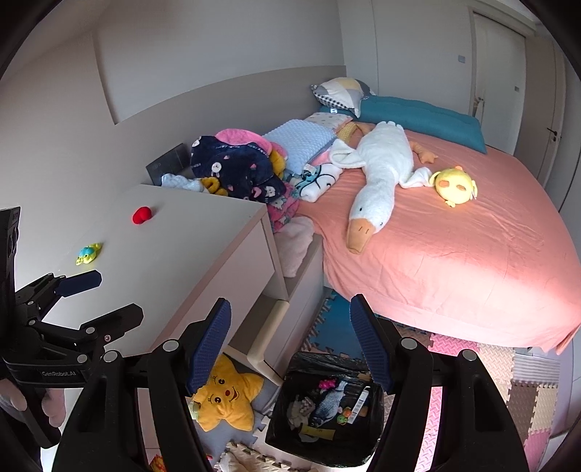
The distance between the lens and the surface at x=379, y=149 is 82.6 centimeters.
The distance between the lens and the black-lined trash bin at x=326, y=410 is 65.3 centimeters.
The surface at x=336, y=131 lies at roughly 121.6 centimeters from the camera.
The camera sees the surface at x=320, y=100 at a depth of 147.0 centimeters.
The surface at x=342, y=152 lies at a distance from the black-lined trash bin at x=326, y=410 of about 106.9 centimeters.
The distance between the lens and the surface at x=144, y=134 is 52.9 centimeters.
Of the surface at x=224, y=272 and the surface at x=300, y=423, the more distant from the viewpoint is the surface at x=300, y=423.
